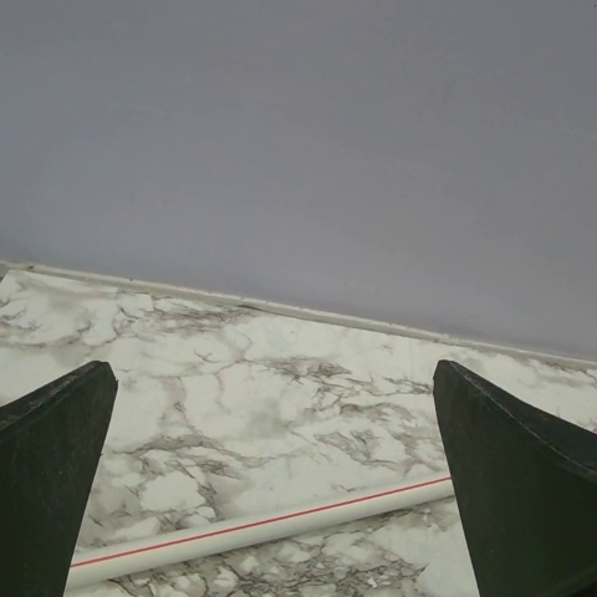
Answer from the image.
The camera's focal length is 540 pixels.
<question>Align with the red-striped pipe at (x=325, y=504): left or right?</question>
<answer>right</answer>
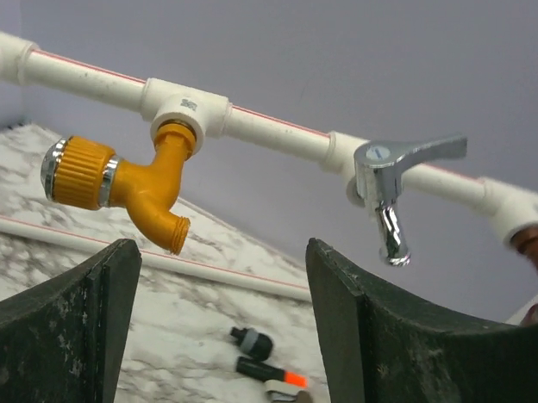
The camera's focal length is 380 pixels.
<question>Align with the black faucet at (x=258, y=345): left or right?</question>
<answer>right</answer>
